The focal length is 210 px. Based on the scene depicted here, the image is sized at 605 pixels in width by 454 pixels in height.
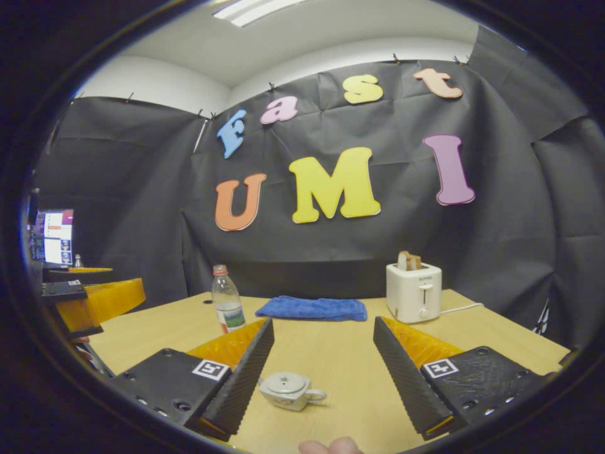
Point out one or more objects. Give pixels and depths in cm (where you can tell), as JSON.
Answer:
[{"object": "bottle", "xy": [227, 306], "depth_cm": 37.8}, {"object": "white toaster", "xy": [414, 291], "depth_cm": 42.2}, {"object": "blue towel", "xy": [313, 308], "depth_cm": 62.0}, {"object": "small pale teapot", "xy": [288, 390]}]

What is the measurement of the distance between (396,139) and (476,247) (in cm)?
57.4

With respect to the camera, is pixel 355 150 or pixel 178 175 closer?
pixel 355 150

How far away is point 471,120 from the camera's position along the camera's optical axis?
496 millimetres

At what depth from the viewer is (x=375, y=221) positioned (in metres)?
0.70

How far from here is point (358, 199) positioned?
73.6cm

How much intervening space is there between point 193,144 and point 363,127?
1.19 m

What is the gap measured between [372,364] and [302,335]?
21.9 cm

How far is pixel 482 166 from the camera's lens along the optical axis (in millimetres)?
491

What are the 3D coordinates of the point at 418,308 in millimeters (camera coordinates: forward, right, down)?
(413, 291, 238)

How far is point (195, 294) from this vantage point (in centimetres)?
102.8

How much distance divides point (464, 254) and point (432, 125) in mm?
602

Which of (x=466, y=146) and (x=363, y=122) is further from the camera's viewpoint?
(x=363, y=122)

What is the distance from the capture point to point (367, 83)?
0.77 meters

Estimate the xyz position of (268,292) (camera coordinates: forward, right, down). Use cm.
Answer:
(85.0, -15.7, 32.9)

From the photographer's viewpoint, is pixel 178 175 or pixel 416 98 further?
pixel 178 175

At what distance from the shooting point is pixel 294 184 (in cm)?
87.1

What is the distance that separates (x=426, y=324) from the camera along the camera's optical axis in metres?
0.40
